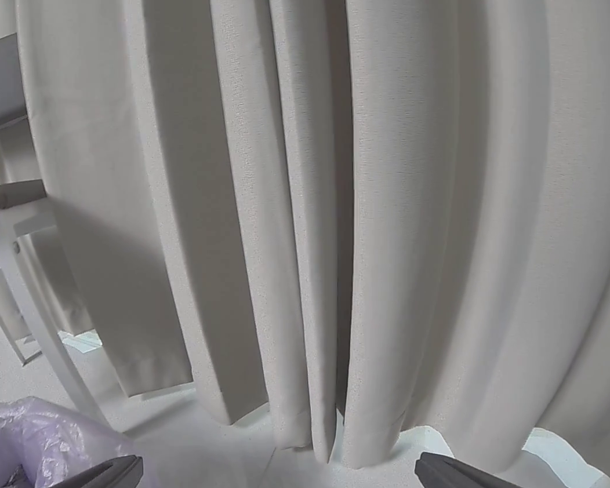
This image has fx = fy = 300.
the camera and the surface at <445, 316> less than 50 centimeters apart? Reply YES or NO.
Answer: YES.
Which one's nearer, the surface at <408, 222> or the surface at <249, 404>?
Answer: surface at <408, 222>
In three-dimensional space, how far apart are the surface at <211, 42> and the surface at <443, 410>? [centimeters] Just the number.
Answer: 54.4
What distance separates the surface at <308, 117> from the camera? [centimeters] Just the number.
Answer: 22.2
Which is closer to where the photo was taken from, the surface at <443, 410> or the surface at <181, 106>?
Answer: surface at <181, 106>
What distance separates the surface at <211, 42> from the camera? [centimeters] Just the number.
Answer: 29.2
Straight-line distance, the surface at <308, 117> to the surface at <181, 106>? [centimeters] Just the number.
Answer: 15.1
